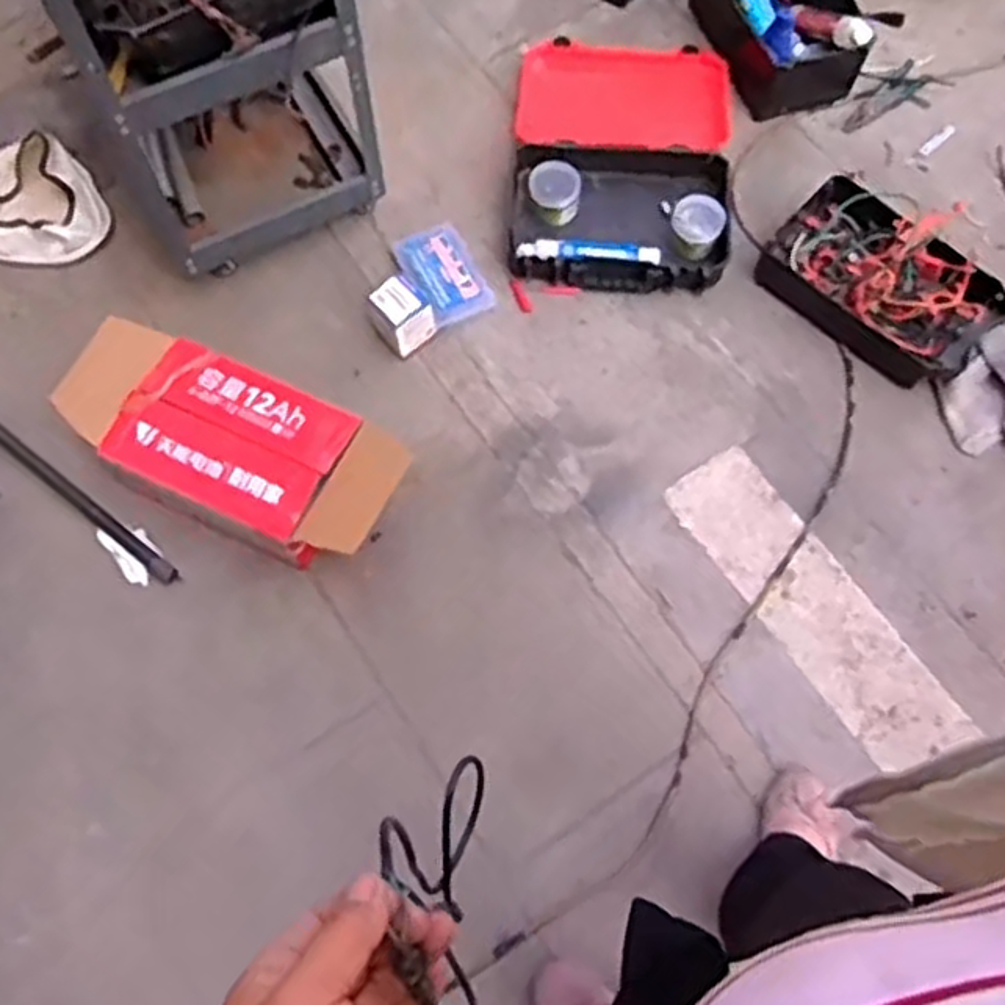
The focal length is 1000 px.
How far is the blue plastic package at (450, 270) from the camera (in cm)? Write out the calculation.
Endpoints: (417, 233), (467, 318)
True size ≈ 15.6 cm
Size in pixels = √((467 − 417)² + (318 − 233)²) = 99 px
Depth = focal length × true size ÷ size in pixels = 1000 × 15.6 ÷ 99 = 157.6 cm
